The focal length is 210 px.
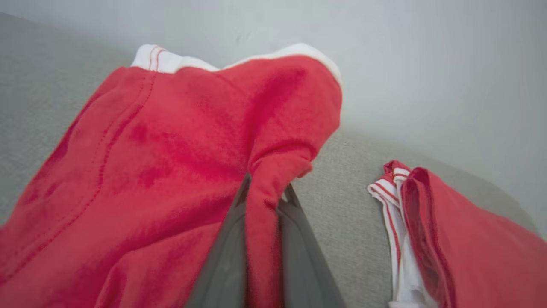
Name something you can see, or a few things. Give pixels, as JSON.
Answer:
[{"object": "red garment", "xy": [179, 162]}]

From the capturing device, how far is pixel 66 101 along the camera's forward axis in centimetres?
19.7

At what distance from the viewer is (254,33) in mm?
344

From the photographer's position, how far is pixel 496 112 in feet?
1.062

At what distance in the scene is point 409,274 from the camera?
0.148 metres

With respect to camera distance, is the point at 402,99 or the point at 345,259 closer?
the point at 345,259

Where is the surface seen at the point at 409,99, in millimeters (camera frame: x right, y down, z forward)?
(231, -119, 350)

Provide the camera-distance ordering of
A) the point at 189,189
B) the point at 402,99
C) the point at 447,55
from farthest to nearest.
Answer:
the point at 402,99
the point at 447,55
the point at 189,189

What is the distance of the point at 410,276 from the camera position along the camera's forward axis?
0.482 feet

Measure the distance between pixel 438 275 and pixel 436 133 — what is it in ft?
1.118

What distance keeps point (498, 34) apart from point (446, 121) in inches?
5.46

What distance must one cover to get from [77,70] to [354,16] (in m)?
0.361

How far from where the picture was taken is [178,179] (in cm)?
12.0

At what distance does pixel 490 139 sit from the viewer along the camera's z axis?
0.356 meters

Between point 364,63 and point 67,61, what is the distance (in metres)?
0.405

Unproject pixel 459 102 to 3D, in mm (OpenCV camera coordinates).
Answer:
(303, -110, 330)

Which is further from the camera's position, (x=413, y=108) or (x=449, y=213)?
(x=413, y=108)

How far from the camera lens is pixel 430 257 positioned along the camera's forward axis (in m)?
0.142
